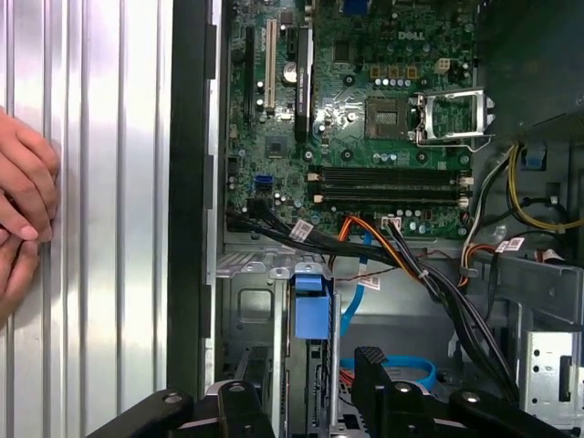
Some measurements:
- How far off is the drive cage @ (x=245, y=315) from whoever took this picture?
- ~38.1cm
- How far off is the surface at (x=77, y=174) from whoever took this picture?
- ~38.5cm
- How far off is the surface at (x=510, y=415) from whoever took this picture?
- ~9.7cm
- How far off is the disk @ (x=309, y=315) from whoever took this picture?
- ~22.6cm
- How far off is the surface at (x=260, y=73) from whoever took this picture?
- ~35.8cm
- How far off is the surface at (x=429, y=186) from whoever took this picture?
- ~35.8cm
